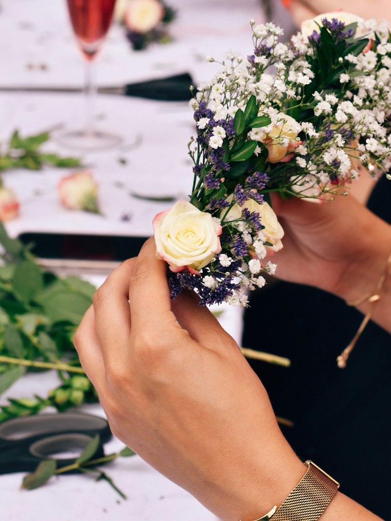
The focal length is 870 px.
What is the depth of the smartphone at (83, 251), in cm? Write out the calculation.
Edge pixels: (19, 236), (145, 241)
Real span across the line of sight ≈ 16.5 cm
Apparent span = √((145 - 19)² + (241 - 236)²) = 126 px
Depth = focal length × real span / apparent span = 870 × 16.5 / 126 = 113.9 cm
